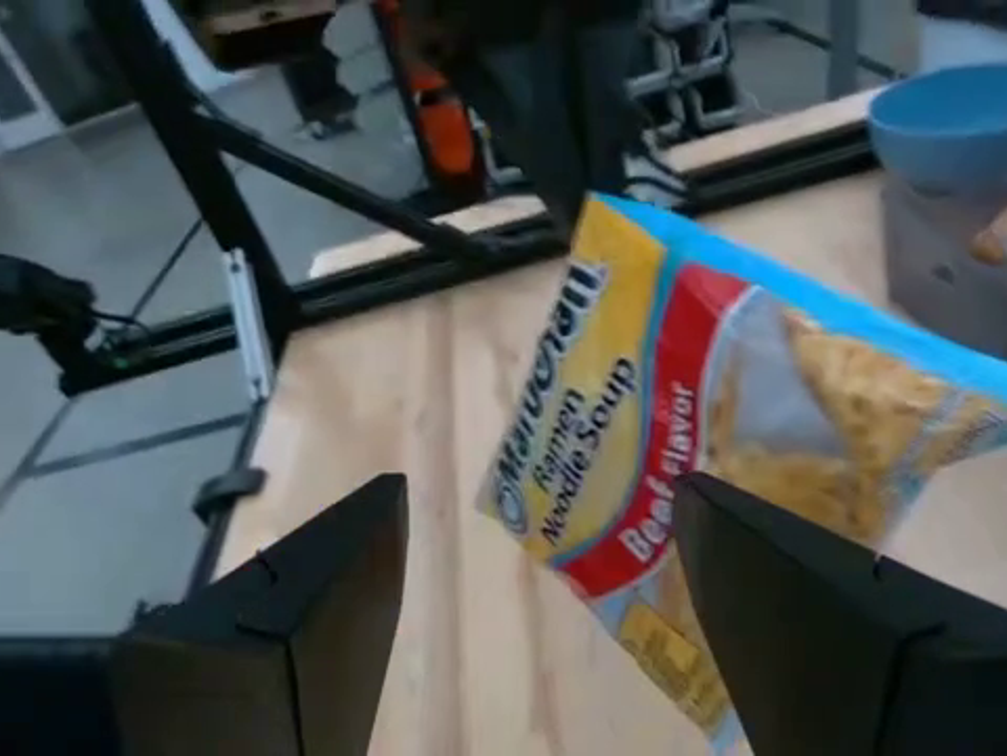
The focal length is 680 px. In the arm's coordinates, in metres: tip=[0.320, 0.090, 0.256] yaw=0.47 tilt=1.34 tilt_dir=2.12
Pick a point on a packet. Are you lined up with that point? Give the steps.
Packet: at (743, 444)
Where the gripper would land if lowered straight down: below the image
Error right in the image ≈ 0.040 m
Error up in the image ≈ 0.037 m
Image right, in the arm's axes = (cos(yaw), sin(yaw)) = (cos(0.47), sin(0.47)) = (0.892, 0.453)
Image up, in the arm's axes = (-sin(yaw), cos(yaw)) = (-0.453, 0.892)
Move = error right * image right + error up * image up = 0.040 * (0.892, 0.453) + 0.037 * (-0.453, 0.892) = (0.019, 0.051) m
New position = tip + move = (0.320, 0.090) + (0.019, 0.051) = (0.339, 0.141) m
Distance to move = sqrt(0.019^2 + 0.051^2) = 0.054 m
Lined up (within 0.02 m)? 0.054 >= 0.02, so no
